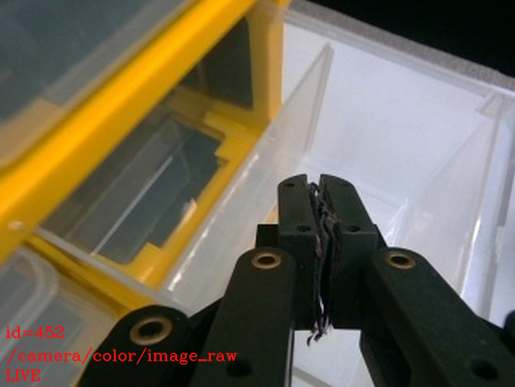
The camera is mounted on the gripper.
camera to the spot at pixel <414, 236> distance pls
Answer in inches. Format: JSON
{"result_in": 6.1}
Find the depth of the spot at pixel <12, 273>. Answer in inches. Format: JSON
{"result_in": 3.4}
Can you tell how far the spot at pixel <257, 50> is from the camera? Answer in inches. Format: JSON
{"result_in": 6.4}
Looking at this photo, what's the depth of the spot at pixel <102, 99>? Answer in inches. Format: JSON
{"result_in": 3.8}
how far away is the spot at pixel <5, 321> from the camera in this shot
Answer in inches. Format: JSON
{"result_in": 3.4}
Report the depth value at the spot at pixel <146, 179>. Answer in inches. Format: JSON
{"result_in": 7.8}
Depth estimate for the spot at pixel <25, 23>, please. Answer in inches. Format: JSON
{"result_in": 3.0}
